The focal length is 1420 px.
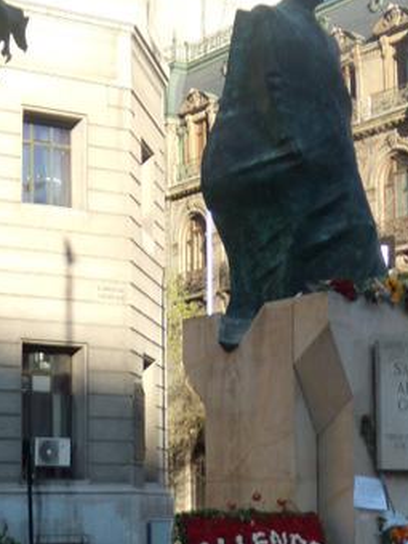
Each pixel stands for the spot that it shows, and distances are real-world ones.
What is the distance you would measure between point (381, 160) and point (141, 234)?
26578mm

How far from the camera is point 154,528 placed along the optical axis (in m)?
29.5

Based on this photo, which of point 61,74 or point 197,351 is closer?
point 197,351

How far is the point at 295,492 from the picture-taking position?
1119cm

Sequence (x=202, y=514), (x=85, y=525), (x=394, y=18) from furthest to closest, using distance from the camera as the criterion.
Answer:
(x=394, y=18), (x=85, y=525), (x=202, y=514)

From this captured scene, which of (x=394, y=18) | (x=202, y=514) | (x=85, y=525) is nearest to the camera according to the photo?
(x=202, y=514)

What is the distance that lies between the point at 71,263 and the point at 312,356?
1720cm

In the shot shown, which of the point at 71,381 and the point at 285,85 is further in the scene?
the point at 71,381

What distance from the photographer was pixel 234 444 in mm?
11824

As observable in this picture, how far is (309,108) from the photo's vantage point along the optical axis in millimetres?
12040

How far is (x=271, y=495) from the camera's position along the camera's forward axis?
11333mm

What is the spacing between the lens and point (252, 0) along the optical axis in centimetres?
6681

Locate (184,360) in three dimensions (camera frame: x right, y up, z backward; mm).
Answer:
(-169, -782, -12512)

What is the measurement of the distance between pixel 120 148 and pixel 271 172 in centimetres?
1726

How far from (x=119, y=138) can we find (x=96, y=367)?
4711 millimetres

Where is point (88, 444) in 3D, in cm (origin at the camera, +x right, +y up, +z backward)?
(-224, -334, -2750)

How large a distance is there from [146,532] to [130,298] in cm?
490

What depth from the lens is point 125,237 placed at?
28.7 metres

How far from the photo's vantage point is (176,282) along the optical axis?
55212mm

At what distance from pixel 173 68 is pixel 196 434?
24.1 m

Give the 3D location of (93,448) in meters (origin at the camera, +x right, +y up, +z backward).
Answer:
(-2.15, -3.44, -27.54)

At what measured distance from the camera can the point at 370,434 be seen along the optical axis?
11220 millimetres
